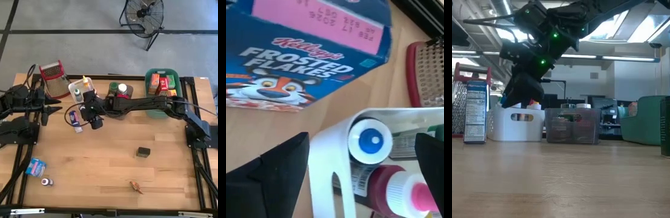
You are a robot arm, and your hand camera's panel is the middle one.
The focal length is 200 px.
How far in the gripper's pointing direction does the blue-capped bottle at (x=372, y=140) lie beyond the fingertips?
1.9 centimetres
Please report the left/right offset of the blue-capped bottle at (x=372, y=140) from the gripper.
right: 0.7 centimetres
